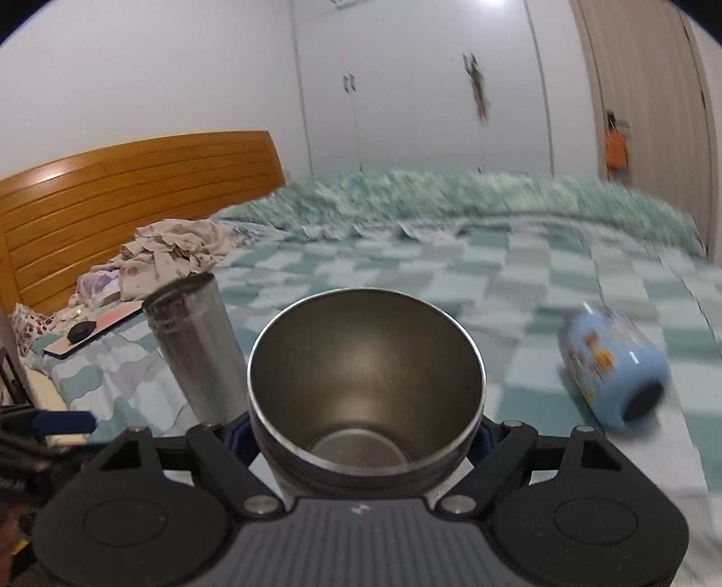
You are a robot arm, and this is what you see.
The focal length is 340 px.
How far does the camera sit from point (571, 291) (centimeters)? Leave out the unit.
48.0

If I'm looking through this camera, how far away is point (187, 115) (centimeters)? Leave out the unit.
139.9

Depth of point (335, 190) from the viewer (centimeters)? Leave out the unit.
120.1

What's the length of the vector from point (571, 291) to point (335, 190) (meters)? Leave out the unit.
0.964

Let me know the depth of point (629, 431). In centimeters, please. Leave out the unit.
21.2

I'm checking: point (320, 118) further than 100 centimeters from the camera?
Yes

